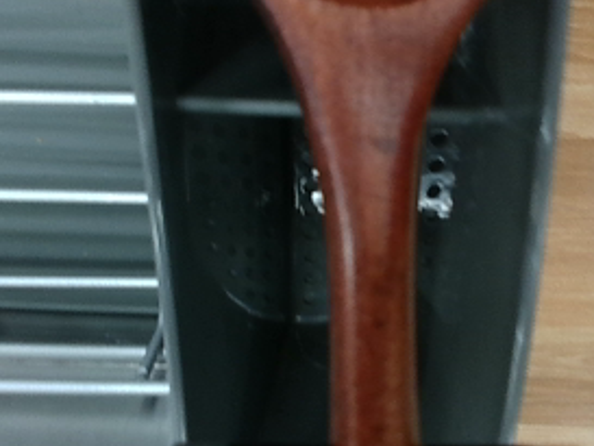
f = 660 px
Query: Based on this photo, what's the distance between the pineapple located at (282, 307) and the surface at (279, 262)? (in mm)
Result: I can't find the pineapple in this picture.
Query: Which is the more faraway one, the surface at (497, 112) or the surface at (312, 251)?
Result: The surface at (312, 251)
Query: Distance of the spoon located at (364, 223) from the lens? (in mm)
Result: 82 millimeters
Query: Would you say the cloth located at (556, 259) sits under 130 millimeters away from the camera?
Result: I don't see the cloth anywhere in the frame.
